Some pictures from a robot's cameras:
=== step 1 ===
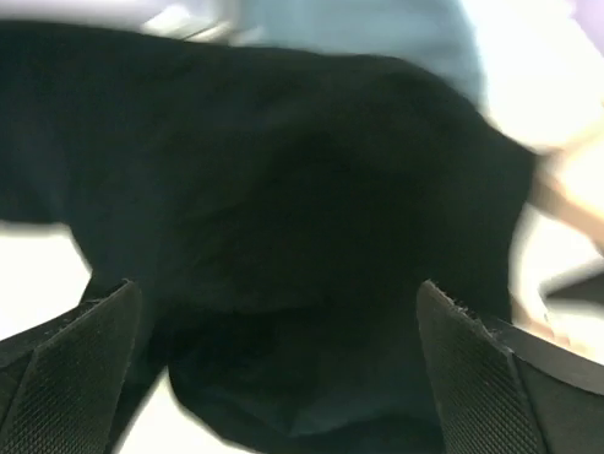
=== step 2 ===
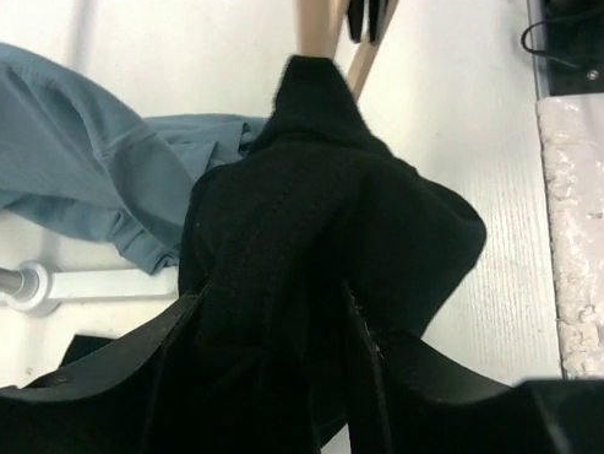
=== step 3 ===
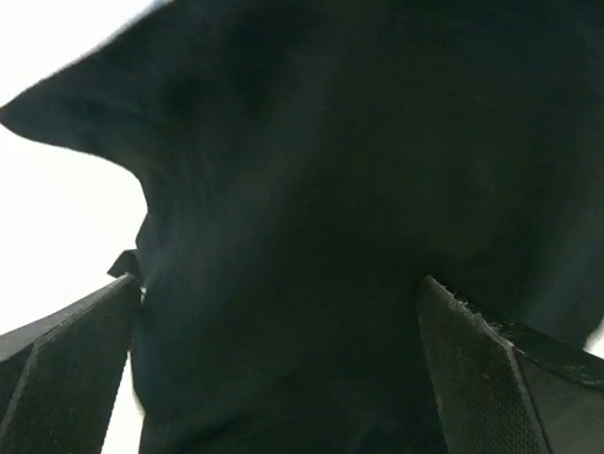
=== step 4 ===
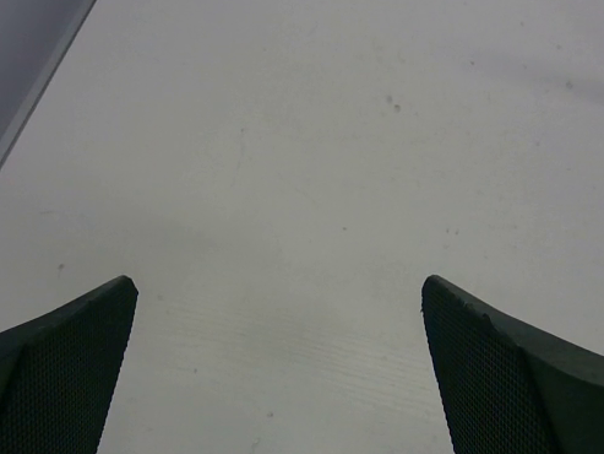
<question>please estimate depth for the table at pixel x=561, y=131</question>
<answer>17.6 inches</answer>
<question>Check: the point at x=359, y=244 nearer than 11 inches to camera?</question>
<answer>no</answer>
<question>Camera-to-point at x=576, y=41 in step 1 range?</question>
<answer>27.0 inches</answer>
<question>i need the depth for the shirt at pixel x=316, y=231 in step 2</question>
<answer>4.9 inches</answer>
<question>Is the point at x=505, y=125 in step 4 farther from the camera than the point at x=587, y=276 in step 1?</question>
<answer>yes</answer>
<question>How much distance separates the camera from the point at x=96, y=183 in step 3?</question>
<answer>20.2 inches</answer>
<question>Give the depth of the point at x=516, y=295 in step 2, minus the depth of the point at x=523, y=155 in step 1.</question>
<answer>10.3 inches</answer>
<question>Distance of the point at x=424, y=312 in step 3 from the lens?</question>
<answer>5.4 inches</answer>
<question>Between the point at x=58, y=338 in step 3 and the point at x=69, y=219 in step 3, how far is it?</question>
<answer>16.8 inches</answer>
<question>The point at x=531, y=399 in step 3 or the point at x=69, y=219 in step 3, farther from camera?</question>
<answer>the point at x=69, y=219 in step 3</answer>
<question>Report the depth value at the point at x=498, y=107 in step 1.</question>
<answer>25.4 inches</answer>
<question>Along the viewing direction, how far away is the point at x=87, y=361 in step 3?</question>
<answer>4.2 inches</answer>
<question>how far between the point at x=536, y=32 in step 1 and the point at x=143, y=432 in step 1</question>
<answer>29.1 inches</answer>
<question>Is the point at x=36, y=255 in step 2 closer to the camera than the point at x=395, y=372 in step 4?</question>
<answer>no</answer>
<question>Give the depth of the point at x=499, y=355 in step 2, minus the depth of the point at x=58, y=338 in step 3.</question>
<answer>13.2 inches</answer>
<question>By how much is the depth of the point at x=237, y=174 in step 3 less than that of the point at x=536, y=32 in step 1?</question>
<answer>22.0 inches</answer>
